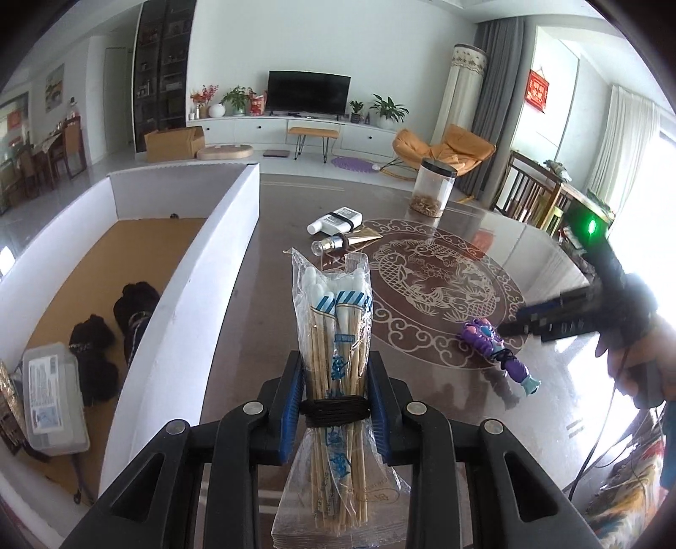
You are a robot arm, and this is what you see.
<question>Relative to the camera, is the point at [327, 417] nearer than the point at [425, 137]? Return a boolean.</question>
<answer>true</answer>
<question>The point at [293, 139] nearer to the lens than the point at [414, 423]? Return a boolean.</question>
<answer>false</answer>
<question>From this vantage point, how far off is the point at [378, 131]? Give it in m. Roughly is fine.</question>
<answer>2.4 metres</answer>
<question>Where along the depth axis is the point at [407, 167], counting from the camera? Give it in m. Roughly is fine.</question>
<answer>2.2 metres</answer>
